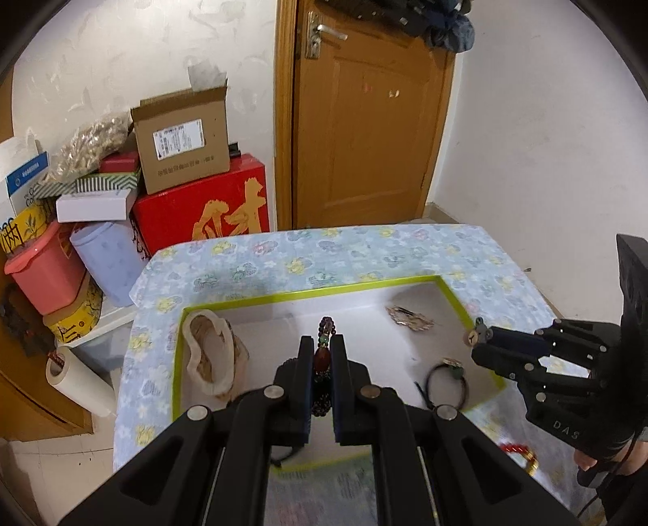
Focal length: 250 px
**Point (358, 480) is how far from point (399, 389), in centimetres?**
8.9

**Tell me how far into the scene point (128, 170) sits, measured from the camera. I need it in centimetres.**
41.5

**Quick one: depth of point (314, 256), in centimetres?**
32.6

